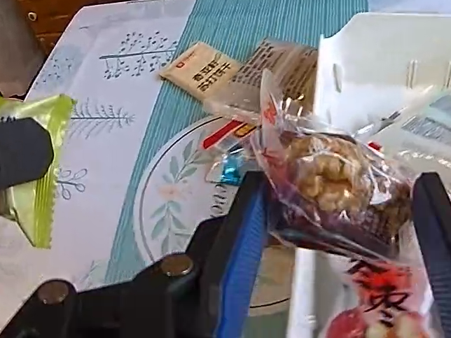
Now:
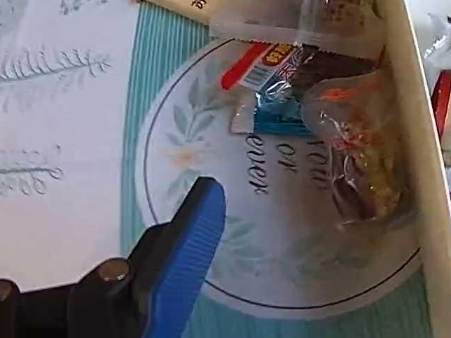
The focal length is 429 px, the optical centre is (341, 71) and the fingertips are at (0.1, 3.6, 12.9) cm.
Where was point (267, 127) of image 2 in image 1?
[230, 179]
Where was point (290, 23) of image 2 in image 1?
[256, 109]
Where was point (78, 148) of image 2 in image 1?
[99, 173]
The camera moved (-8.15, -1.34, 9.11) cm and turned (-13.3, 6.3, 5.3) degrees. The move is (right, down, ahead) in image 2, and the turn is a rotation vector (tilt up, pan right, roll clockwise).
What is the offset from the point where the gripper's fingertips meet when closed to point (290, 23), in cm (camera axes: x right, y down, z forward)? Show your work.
Same point in image 1: (256, 109)
Lens distortion: small
Without the rotation = (256, 109) rotated by (13.3, -6.3, -5.3) degrees = (204, 19)
Shift in x = 204 - 290 = -86 px
Pixels from centre = 204 - 341 = -137 px
Depth = (focal length * move right - pixels from centre * move ahead) / shift = (429 * (-8.15) - (-137) * 9.11) / (-86) = (-3496.35 - (-1248.07)) / (-86) = -2248.28 / (-86) = 26.1 cm
Right of the camera = (x - centre x) * depth / focal length = (290 - 341) * 26.1 / 429 = -3.1 cm
Down from the camera = (y - centre y) * depth / focal length = (23 - 71) * 26.1 / 429 = -2.9 cm
From the fingertips = (right, down, depth) - fingertips = (-3.1, -2.9, 26.1) - (0.1, 3.6, 12.9) = (-3.2, -6.5, 13.2) cm
Would closing now pinch that exact spot? no
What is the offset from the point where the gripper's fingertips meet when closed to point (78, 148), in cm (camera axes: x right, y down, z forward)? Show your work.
Same point in image 1: (99, 173)
Lens distortion: too large to triangulate
Depth by eye ≈ 25.6 cm
Right of the camera ≈ -18.4 cm
Down from the camera ≈ 5.4 cm
From the fingertips = (right, down, depth) - fingertips = (-18.4, 5.4, 25.6) - (0.1, 3.6, 12.9) = (-18.5, 1.8, 12.7) cm
Would closing now pinch that exact spot? no
